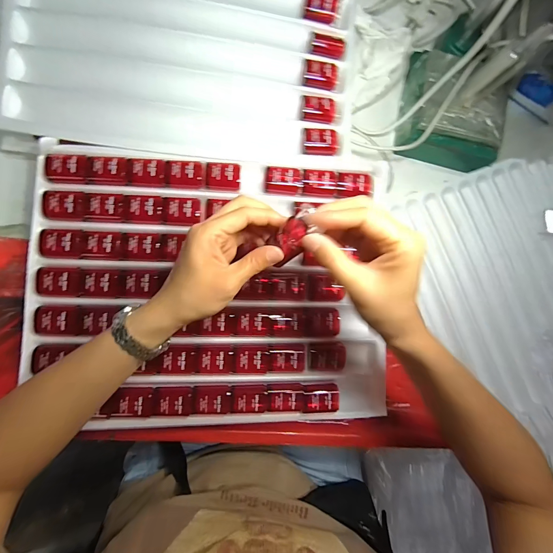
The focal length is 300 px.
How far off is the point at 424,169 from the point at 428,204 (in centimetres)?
5.7

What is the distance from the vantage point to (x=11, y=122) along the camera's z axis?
336 mm

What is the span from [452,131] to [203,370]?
0.42m

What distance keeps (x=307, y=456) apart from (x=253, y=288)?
0.821 ft

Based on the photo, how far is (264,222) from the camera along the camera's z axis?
0.25 metres

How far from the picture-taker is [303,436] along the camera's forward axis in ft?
1.29

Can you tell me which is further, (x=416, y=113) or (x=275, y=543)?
(x=416, y=113)

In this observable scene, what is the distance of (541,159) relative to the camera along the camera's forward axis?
0.42 m

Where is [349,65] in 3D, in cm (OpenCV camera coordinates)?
(9.2, -26.6, 38.1)

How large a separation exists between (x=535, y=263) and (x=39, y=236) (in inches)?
23.45

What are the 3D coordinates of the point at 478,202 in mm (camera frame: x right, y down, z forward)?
(266, -98, 399)

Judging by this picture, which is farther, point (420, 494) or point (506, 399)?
point (420, 494)

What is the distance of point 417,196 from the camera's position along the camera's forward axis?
1.270 feet

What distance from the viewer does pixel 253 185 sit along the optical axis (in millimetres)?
367

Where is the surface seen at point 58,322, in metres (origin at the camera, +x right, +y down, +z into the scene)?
(-0.226, 0.048, 0.314)

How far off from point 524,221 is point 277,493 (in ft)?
1.52

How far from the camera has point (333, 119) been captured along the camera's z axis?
37.6 cm

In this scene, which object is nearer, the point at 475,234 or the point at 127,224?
the point at 127,224

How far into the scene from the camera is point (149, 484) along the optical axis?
0.38 meters

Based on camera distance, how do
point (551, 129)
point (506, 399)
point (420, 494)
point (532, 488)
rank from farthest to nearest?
point (420, 494) > point (551, 129) > point (506, 399) > point (532, 488)

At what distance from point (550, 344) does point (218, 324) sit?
0.41 metres

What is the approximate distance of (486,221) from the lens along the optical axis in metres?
0.40

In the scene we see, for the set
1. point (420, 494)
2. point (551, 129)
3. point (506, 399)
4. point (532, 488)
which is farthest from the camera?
point (420, 494)
